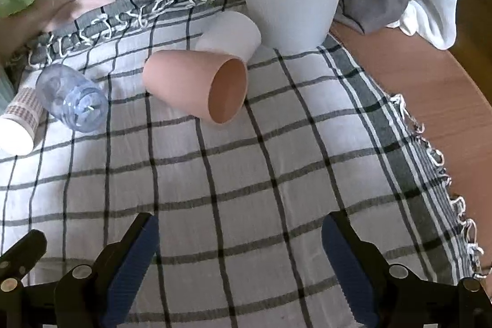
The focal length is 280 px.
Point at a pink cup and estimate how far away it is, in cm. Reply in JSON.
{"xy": [207, 85], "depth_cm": 24.6}
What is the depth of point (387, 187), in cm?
23.6
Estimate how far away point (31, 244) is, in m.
0.128
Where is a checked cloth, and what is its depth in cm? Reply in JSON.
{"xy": [239, 324], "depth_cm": 19.0}
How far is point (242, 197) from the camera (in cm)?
25.2
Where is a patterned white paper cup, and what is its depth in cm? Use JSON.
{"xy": [15, 129], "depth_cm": 27.9}
